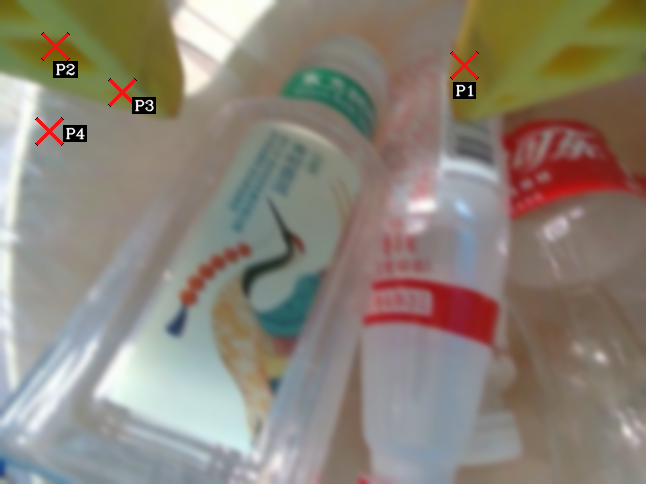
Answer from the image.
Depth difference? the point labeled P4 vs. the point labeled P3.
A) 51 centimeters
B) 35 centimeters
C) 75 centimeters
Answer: B
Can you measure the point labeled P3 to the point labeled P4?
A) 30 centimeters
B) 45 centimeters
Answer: B
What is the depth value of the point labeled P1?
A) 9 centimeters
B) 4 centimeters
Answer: A
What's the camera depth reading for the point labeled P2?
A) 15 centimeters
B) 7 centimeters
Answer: B
